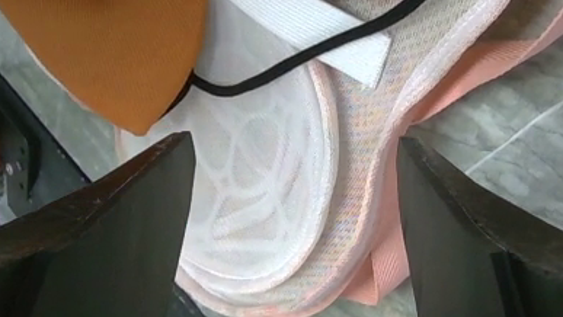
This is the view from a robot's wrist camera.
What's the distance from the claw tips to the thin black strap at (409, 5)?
6.2cm in a straight line.

